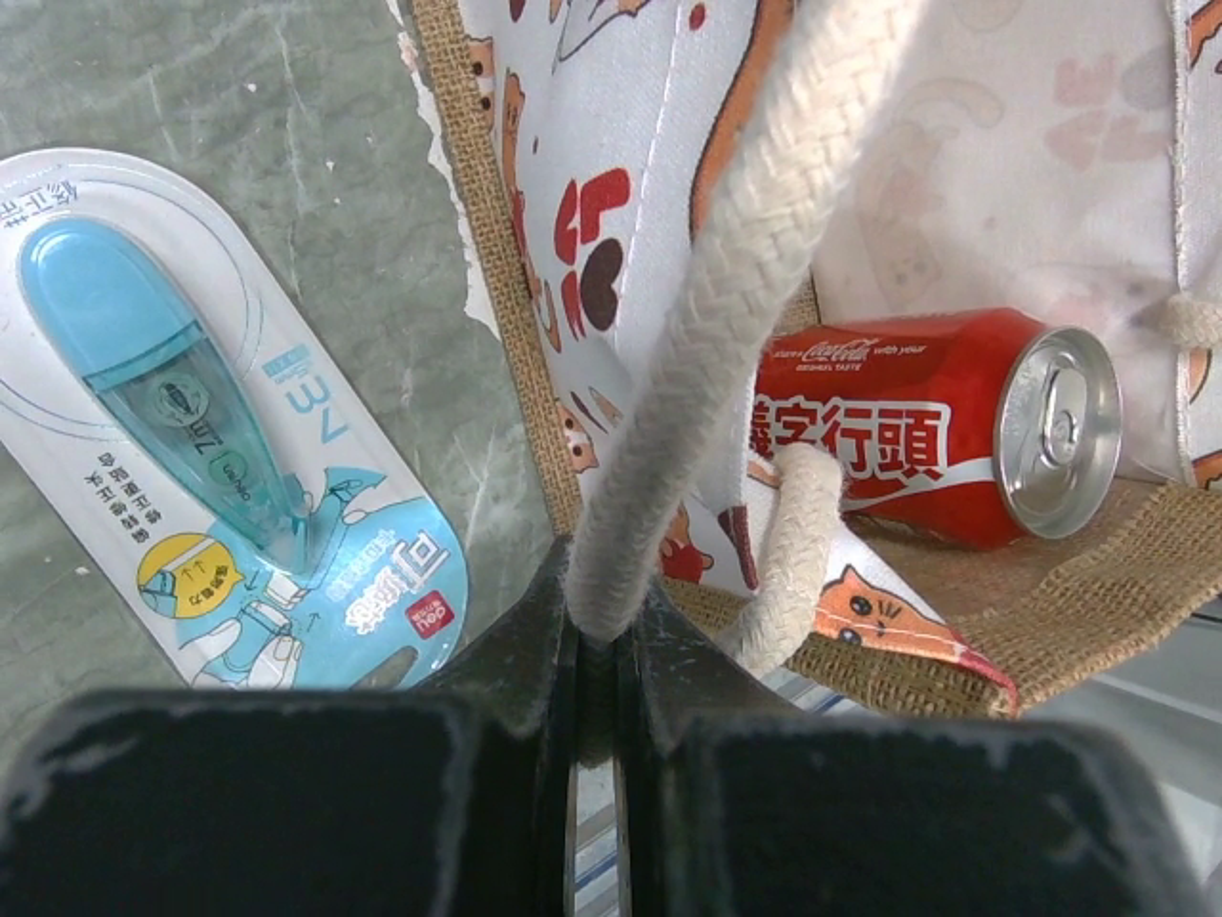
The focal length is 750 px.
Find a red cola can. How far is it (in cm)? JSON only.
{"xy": [969, 425], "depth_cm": 18.4}
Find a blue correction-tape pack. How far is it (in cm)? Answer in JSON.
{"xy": [180, 415], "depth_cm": 17.2}
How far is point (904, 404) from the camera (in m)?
0.197
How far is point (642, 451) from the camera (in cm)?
7.9
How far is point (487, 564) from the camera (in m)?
0.237
